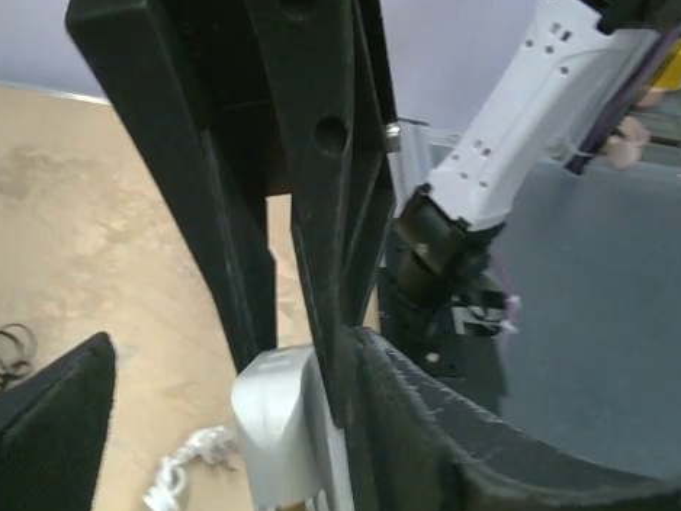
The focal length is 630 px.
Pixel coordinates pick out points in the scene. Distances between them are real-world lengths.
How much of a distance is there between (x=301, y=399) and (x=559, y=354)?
1.980 ft

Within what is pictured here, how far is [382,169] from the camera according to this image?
19.6 cm

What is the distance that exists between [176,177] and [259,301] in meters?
0.039

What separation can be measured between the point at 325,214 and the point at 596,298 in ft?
2.207

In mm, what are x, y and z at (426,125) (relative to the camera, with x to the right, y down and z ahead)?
(117, -182, 885)

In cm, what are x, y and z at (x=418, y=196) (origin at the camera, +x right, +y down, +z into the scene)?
(6.9, -5.3, 57.2)

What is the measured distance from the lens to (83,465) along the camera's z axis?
117 mm

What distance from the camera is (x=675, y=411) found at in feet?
2.231

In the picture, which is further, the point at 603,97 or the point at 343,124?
the point at 603,97

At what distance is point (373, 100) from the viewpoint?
0.556 ft

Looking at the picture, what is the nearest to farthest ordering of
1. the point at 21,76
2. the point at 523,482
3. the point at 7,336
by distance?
the point at 523,482 < the point at 7,336 < the point at 21,76

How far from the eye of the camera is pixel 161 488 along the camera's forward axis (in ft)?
1.541

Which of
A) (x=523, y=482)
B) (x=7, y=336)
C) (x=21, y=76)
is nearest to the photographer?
(x=523, y=482)

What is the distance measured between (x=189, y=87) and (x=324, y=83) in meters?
0.033

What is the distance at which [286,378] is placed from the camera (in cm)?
13.9

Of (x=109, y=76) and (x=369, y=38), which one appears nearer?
(x=109, y=76)

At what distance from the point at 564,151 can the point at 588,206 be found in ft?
0.294

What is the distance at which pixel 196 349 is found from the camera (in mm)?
582

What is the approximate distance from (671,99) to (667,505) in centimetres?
123.4

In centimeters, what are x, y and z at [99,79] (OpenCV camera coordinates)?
(-5.6, -4.1, 13.9)

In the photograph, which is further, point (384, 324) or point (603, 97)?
point (603, 97)

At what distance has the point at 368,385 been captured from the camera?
0.402 ft

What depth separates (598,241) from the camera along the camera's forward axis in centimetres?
82.3
